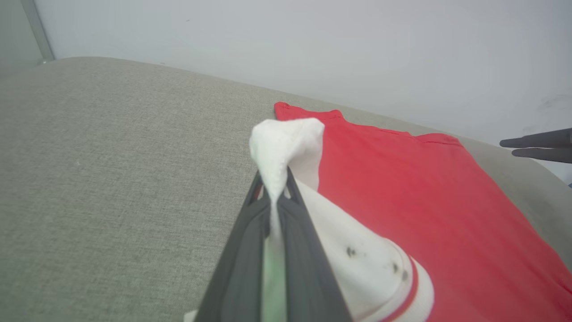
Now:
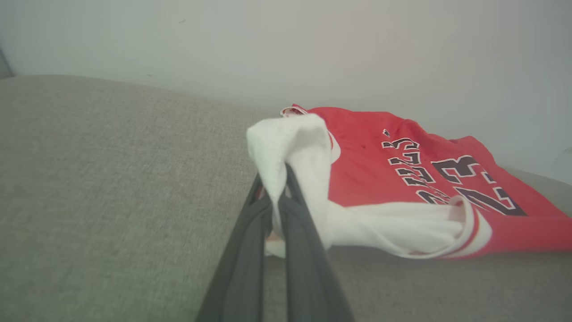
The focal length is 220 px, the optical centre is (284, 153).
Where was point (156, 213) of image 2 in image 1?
[144, 123]
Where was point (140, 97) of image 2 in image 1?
[130, 66]
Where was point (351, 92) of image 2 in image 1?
[304, 69]
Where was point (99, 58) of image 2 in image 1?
[91, 47]
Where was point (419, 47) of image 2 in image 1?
[353, 29]
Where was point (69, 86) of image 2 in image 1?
[74, 60]
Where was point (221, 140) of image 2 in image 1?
[190, 91]
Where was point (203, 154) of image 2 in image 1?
[176, 98]
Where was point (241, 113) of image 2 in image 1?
[207, 78]
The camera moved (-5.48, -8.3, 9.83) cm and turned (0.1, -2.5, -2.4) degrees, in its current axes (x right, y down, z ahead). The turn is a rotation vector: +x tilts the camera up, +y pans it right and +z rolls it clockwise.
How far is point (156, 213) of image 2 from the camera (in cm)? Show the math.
In image 1: (144, 123)
Lens distortion: small
Without the rotation = (144, 123) rotated by (-0.1, 2.5, 2.4) degrees = (158, 119)
Shift in y = 119 - 213 = -94 px
Pixels from centre = 119 - 153 = -34 px
Depth = (focal length × move down - pixels from centre × move ahead) / shift = (220 × (-8.3) - (-34) × 9.83) / (-94) = (-1826 - (-334.22)) / (-94) = -1491.78 / (-94) = 15.9 cm
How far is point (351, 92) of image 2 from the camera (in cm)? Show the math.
In image 1: (304, 69)
Lens distortion: small
Without the rotation = (304, 69) rotated by (-0.1, 2.5, 2.4) degrees = (317, 70)
Shift in x = 317 - 351 = -34 px
Pixels from centre = 317 - 284 = 33 px
Depth = (focal length × move right - pixels from centre × move ahead) / shift = (220 × (-5.48) - 33 × 9.83) / (-34) = (-1205.6 - 324.39) / (-34) = -1529.99 / (-34) = 45.0 cm
